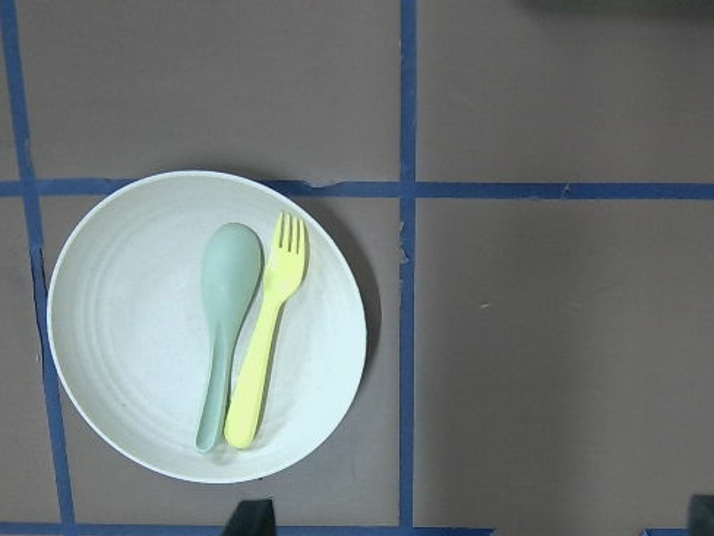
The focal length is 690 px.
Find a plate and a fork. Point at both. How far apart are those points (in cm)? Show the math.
Plate: pixel (126, 337), depth ≈ 44.8 cm
Fork: pixel (265, 353), depth ≈ 44.3 cm
Offset across the image ≈ 9.3 cm
Depth offset = 44.8 - 44.3 = 0.5 cm
Distance = sqrt(offset across the image^2 + depth offset^2) = sqrt(9.3^2 + 0.5^2) = 9.3 cm
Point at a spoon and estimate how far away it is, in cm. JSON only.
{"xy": [223, 321], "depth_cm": 43.6}
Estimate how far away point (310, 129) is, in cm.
42.0
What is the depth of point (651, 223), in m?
0.432
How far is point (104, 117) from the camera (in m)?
0.418
